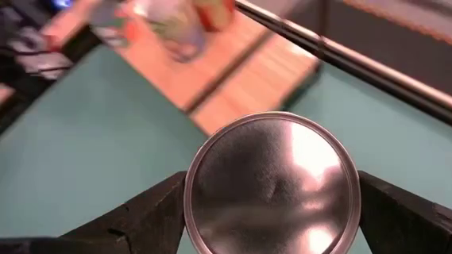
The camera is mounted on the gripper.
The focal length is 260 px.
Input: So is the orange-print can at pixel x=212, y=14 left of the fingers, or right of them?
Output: left
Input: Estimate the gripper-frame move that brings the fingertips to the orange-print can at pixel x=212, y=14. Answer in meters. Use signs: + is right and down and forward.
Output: -0.074, -0.102, 0.351
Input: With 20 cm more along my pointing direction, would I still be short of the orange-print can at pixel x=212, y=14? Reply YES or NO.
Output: YES
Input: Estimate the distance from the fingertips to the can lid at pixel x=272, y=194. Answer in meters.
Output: 0.012
